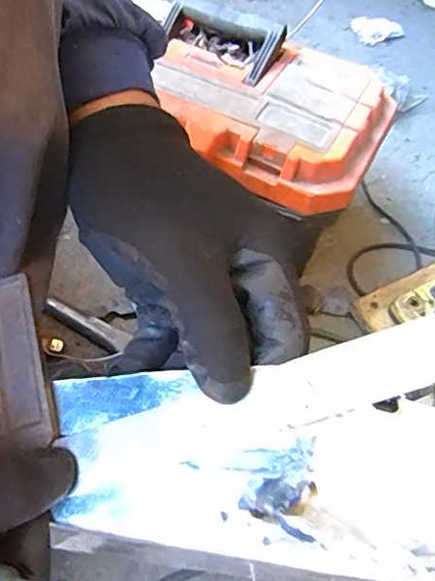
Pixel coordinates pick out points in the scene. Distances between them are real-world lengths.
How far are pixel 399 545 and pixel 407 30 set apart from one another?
3.310ft

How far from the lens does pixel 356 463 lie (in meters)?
0.227

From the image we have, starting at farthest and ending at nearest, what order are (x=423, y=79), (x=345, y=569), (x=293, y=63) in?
1. (x=423, y=79)
2. (x=293, y=63)
3. (x=345, y=569)

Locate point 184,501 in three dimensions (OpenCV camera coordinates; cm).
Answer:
(-1.5, 8.8, 23.6)

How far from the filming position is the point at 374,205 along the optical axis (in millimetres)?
724

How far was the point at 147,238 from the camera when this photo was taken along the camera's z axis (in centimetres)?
22.5

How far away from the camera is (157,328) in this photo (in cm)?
28.2

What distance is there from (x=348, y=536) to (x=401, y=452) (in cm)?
3.7

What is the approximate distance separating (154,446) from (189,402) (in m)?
0.025

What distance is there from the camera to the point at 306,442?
23.3cm

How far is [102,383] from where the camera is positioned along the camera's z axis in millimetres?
260

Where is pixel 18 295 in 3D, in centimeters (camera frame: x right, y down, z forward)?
(-10.6, 0.3, 27.7)

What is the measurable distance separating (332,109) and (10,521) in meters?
0.448

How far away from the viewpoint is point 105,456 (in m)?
0.249

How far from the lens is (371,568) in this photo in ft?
0.694

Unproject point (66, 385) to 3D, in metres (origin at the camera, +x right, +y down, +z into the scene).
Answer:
(-0.076, 0.046, 0.265)

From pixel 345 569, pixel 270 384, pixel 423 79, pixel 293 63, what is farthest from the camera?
pixel 423 79

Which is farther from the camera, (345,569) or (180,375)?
(180,375)

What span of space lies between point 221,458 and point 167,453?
25 millimetres

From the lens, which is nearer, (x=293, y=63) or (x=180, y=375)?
(x=180, y=375)

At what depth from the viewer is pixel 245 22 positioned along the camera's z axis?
1.804 feet

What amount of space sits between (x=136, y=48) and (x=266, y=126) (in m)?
0.260

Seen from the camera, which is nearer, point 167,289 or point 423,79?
point 167,289
